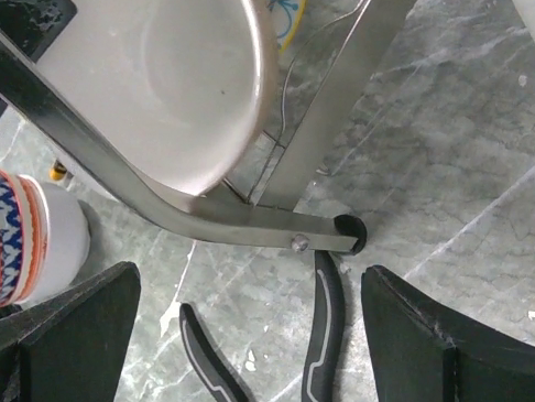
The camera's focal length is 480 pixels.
[request] fingertips—the plain white bowl at [157, 63] distance?
A. 233 mm
B. 109 mm
C. 498 mm
D. 51 mm
[reply] B
